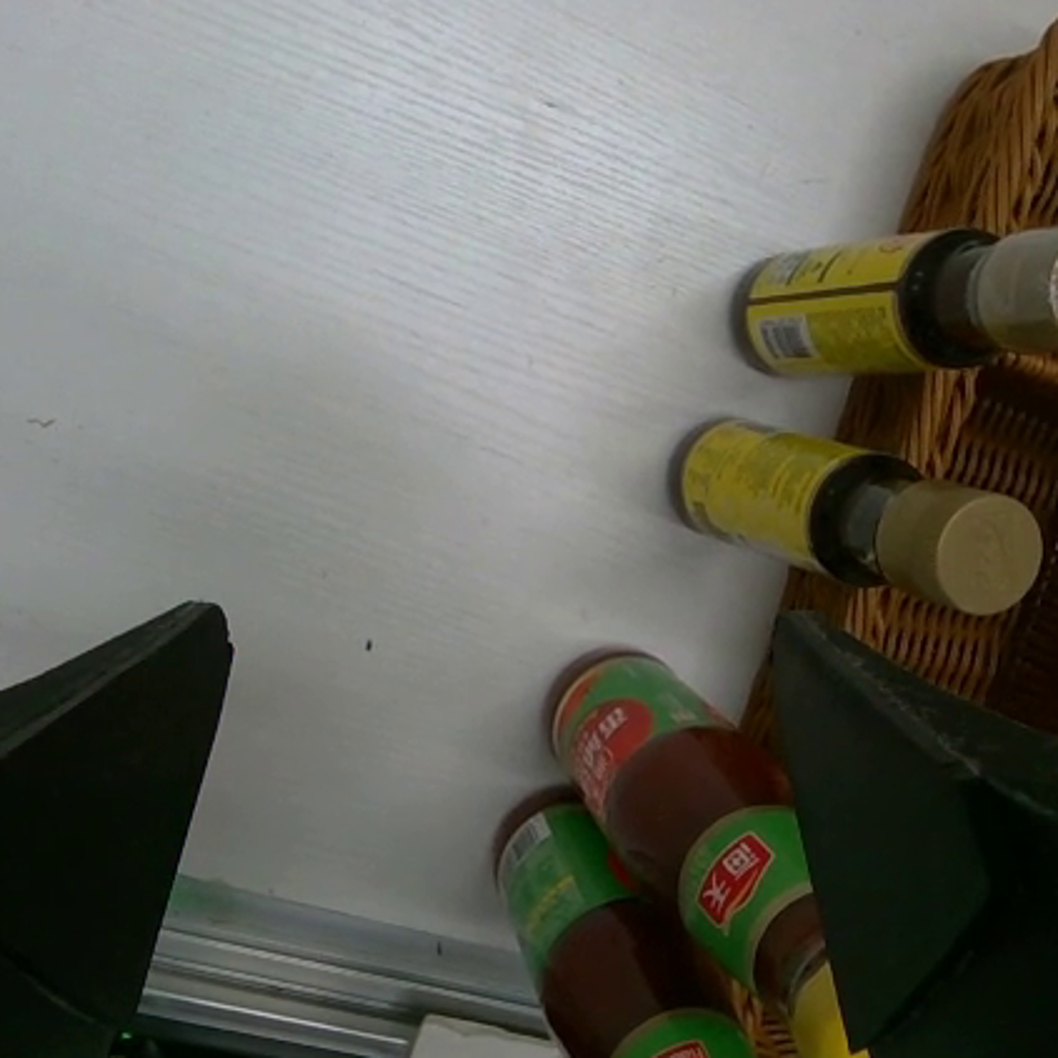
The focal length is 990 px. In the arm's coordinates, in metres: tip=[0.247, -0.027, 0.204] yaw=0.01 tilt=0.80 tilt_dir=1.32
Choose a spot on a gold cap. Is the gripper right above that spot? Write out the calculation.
Gold cap: at (956, 546)
Going straight down, the gripper lands at: (374, 500)
Gap right in the image ≈ 0.112 m
Gap up in the image ≈ 0.003 m
Image right, in the arm's axes = (cos(yaw), sin(yaw)) = (cos(0.01), sin(0.01)) = (1.000, 0.010)
Image up, in the arm's axes = (-sin(yaw), cos(yaw)) = (-0.010, 1.000)
Move = gap right × image right + gap up × image up = 0.112 × (1.000, 0.010) + 0.003 × (-0.010, 1.000) = (0.112, 0.004) m
Goal = tip + move = (0.247, -0.027) + (0.112, 0.004) = (0.359, -0.023) m
Length of the move = √(0.112² + 0.004²) = 0.112 m
Lined up (within 0.02 m)? 0.112 ≥ 0.02, so no
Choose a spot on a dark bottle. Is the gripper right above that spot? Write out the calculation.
Dark bottle: at (939, 298)
Going straight down, the gripper lands at: (374, 500)
Gap right in the image ≈ 0.132 m
Gap up in the image ≈ 0.060 m
Image right, in the arm's axes = (cos(yaw), sin(yaw)) = (cos(0.01), sin(0.01)) = (1.000, 0.010)
Image up, in the arm's axes = (-sin(yaw), cos(yaw)) = (-0.010, 1.000)
Move = gap right × image right + gap up × image up = 0.132 × (1.000, 0.010) + 0.060 × (-0.010, 1.000) = (0.131, 0.061) m
Goal = tip + move = (0.247, -0.027) + (0.131, 0.061) = (0.378, 0.034) m
Length of the move = √(0.131² + 0.061²) = 0.145 m
Lined up (within 0.02 m)? 0.145 ≥ 0.02, so no
